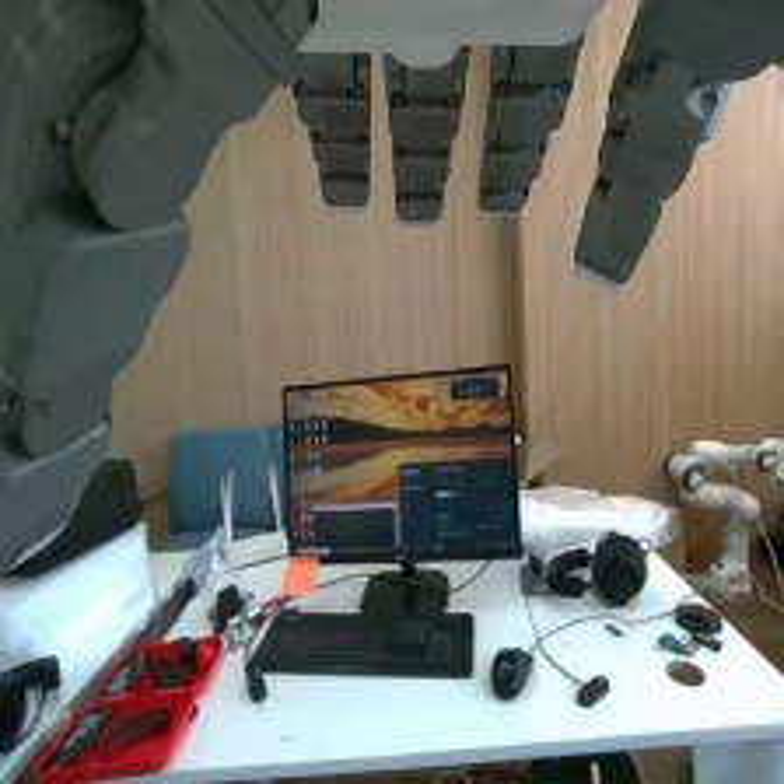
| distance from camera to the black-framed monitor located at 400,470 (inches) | 43.7 |
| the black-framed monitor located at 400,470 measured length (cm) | 53.2 |
